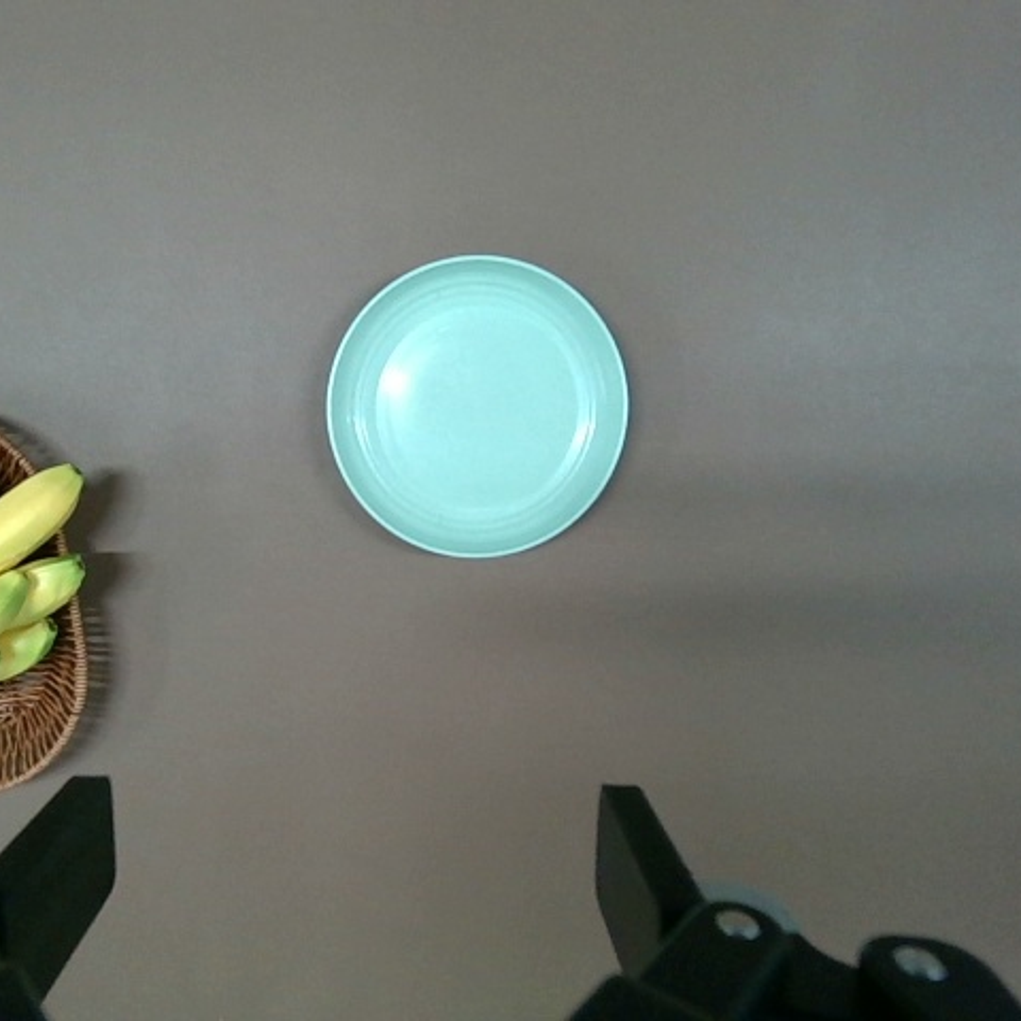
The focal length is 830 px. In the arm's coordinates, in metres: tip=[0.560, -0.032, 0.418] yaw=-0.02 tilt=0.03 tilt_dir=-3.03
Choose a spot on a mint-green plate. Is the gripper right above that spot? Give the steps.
Mint-green plate: pixel (479, 383)
Where the gripper would land: (412, 552)
Offset right in the picture ≈ 0.049 m
Offset up in the picture ≈ 0.116 m
Picture right, in the arm's axes = (cos(yaw), sin(yaw)) = (cos(-0.02), sin(-0.02)) = (1.000, -0.020)
Picture up, in the arm's axes = (-sin(yaw), cos(yaw)) = (0.020, 1.000)
Move = offset right · picture right + offset up · picture up = 0.049 · (1.000, -0.020) + 0.116 · (0.020, 1.000) = (0.051, 0.115) m
Goal = tip + move = (0.560, -0.032) + (0.051, 0.115) = (0.611, 0.083) m
Distance to move = √(0.051² + 0.115²) = 0.126 m
Lined up (within 0.02 m)? 0.126 ≥ 0.02, so no
